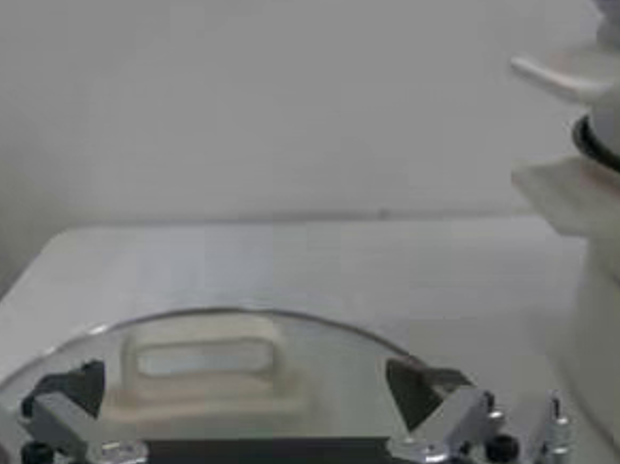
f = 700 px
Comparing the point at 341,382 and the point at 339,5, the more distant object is the point at 339,5.
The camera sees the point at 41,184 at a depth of 67.7 centimeters.
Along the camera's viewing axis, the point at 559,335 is 49.6 centimeters out.
